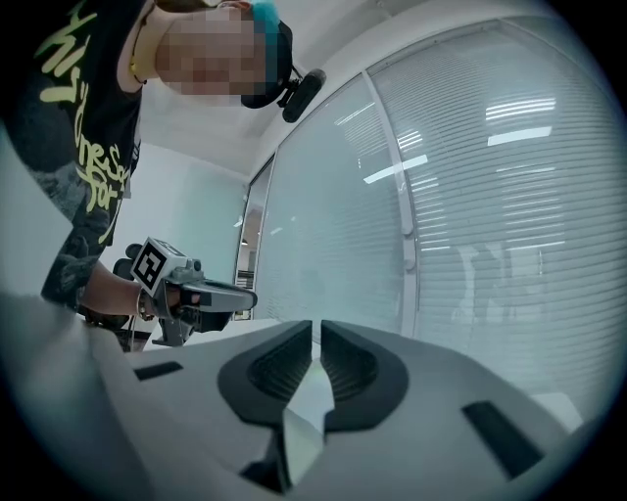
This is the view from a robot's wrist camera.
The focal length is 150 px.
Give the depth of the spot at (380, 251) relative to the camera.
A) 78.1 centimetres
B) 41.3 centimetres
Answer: B) 41.3 centimetres
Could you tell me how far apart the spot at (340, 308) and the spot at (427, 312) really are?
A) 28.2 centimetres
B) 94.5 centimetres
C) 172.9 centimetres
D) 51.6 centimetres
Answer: A) 28.2 centimetres
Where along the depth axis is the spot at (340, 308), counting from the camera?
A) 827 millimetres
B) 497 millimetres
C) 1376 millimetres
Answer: B) 497 millimetres
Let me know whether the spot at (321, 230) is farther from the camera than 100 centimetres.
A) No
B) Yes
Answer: A) No
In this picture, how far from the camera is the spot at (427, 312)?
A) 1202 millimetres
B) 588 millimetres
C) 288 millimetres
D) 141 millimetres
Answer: C) 288 millimetres
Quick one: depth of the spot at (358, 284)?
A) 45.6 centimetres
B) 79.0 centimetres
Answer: A) 45.6 centimetres
